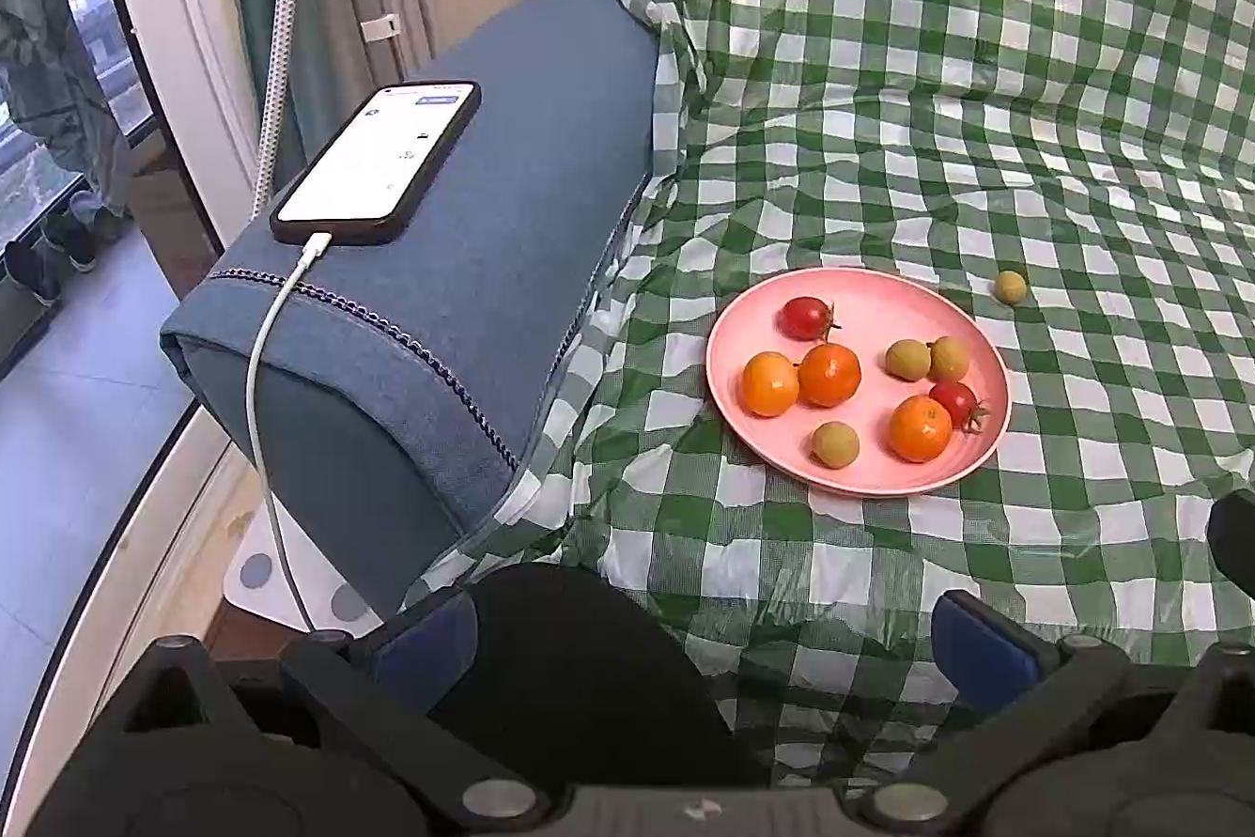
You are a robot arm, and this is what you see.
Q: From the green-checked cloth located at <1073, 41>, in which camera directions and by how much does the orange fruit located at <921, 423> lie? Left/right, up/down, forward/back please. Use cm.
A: Left 28.6 centimeters, down 43.3 centimeters, back 22.0 centimeters
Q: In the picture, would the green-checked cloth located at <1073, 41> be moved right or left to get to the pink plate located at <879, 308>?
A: Left
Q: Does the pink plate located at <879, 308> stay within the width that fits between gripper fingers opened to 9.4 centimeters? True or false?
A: False
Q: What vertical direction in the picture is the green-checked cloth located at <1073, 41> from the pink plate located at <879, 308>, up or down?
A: Up
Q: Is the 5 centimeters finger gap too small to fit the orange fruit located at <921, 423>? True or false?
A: False
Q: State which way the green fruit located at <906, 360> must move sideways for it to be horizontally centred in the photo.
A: Left
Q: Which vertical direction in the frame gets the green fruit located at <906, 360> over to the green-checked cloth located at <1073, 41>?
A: Up
